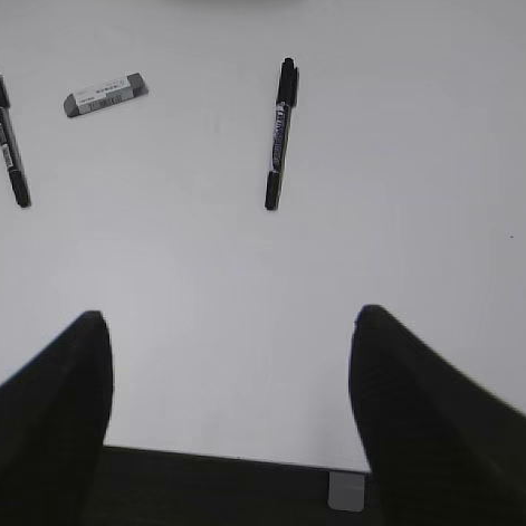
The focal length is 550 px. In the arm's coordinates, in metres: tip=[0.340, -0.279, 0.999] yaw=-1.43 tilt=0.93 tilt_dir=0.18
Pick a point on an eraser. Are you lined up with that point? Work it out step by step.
Eraser: at (98, 96)
Spot straight below the gripper: (248, 466)
Error right in the image ≈ -0.108 m
Error up in the image ≈ 0.265 m
Image right, in the arm's axes = (cos(yaw), sin(yaw)) = (cos(-1.43), sin(-1.43)) = (0.140, -0.990)
Image up, in the arm's axes = (-sin(yaw), cos(yaw)) = (0.990, 0.140)
Move = error right * image right + error up * image up = -0.108 * (0.140, -0.990) + 0.265 * (0.990, 0.140) = (0.247, 0.144) m
Goal = tip + move = (0.340, -0.279) + (0.247, 0.144) = (0.587, -0.135) m
Length of the move = sqrt(0.247^2 + 0.144^2) = 0.286 m
Lined up (within 0.02 m)? 0.286 >= 0.02, so no
